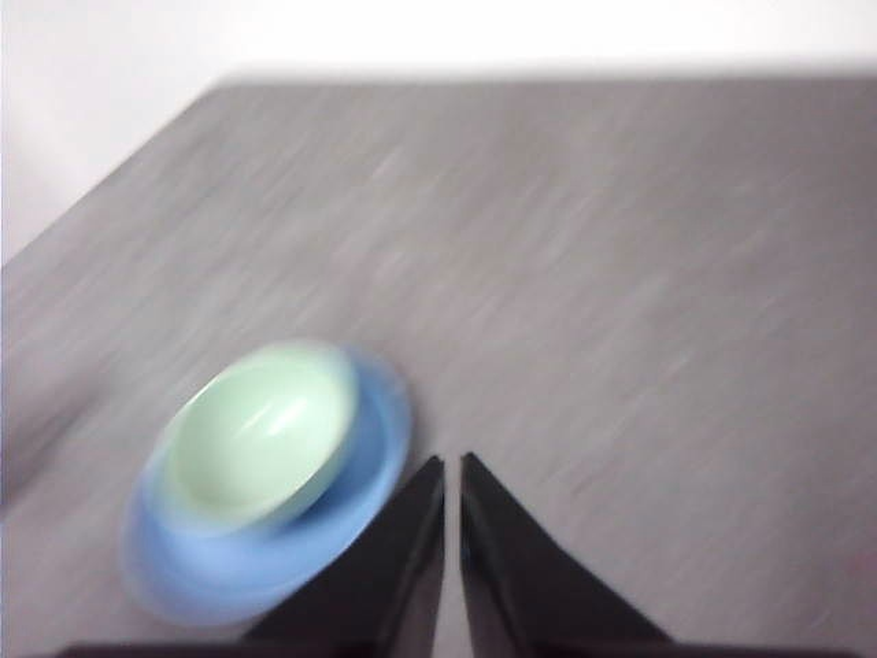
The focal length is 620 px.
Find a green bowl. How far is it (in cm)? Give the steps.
Location: (256, 444)
Edge pixels: (163, 453), (351, 419)
Size in pixels = sqrt((351 - 163)**2 + (453 - 419)**2) = 191 px
Actual size ~ 13.7 cm
Depth = focal length * actual size / size in pixels = 620 * 13.7 / 191 = 44.5 cm
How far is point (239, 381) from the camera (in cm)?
47.4
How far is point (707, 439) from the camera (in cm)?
41.4
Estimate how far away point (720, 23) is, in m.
0.660
